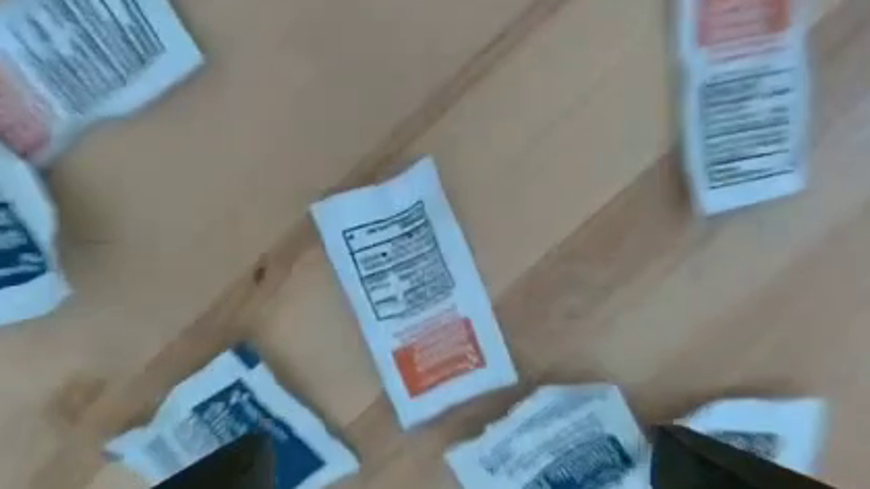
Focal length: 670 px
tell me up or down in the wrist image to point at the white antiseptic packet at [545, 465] Down.
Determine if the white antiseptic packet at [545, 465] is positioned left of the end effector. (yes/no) No.
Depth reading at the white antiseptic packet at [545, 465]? 0.183 m.
